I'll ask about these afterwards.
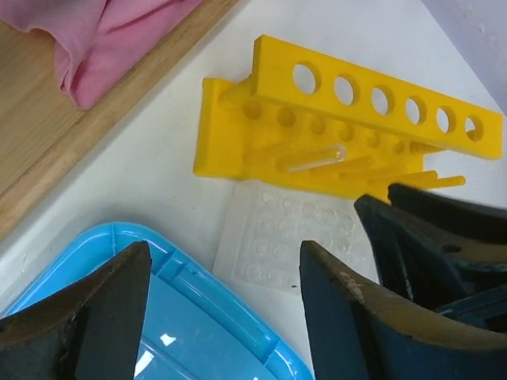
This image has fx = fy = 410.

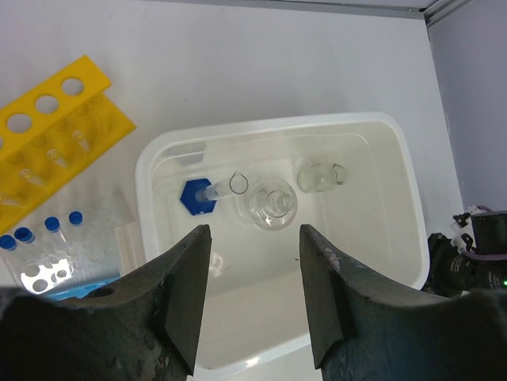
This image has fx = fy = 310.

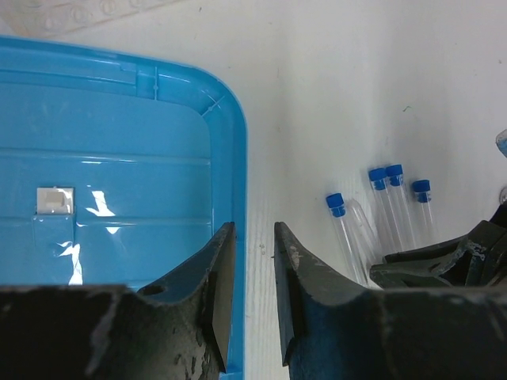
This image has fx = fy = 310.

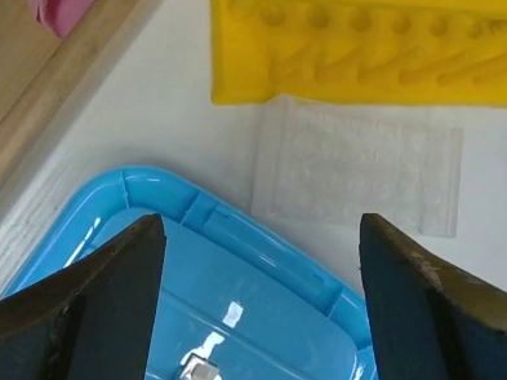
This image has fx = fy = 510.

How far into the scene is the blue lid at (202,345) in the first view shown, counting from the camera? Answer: approximately 29.6 cm
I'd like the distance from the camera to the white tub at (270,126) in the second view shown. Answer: approximately 31.9 cm
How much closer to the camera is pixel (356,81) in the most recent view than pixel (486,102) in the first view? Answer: 15.3 cm
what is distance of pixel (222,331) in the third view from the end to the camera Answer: approximately 34.6 cm
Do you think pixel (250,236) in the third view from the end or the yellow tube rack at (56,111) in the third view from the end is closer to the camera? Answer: the yellow tube rack at (56,111) in the third view from the end
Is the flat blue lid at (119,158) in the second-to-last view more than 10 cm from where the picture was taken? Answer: yes
